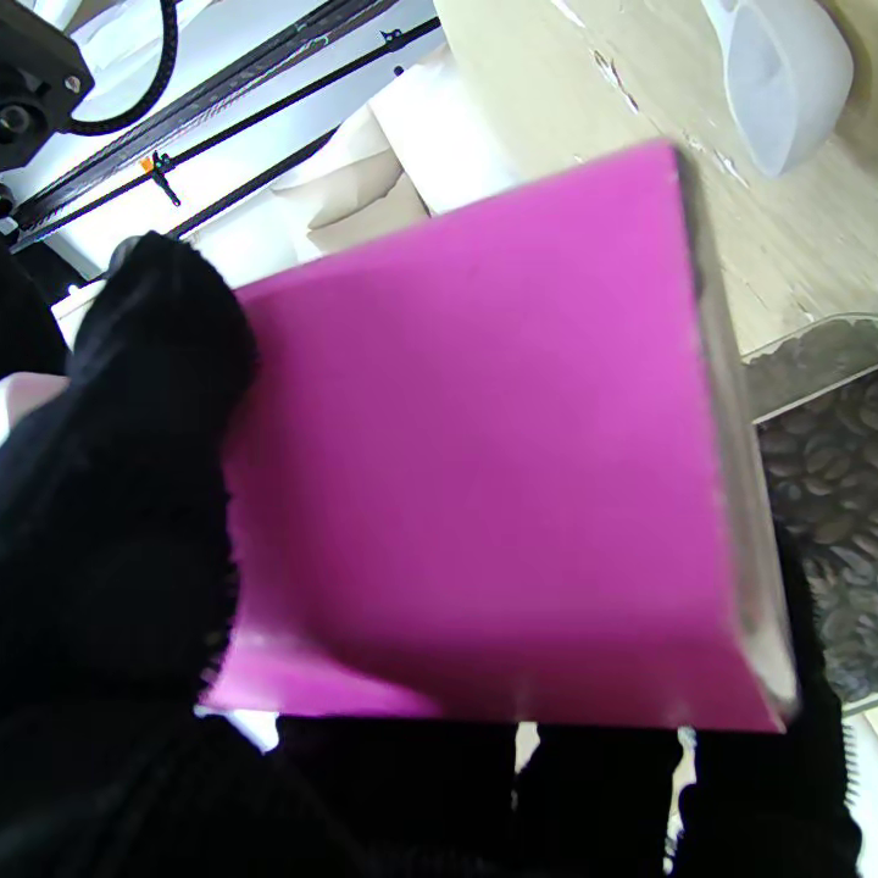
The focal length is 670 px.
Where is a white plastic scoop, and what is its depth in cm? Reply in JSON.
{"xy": [783, 76], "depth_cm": 18.2}
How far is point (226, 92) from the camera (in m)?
2.614
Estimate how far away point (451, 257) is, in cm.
8.4
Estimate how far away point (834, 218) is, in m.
0.231
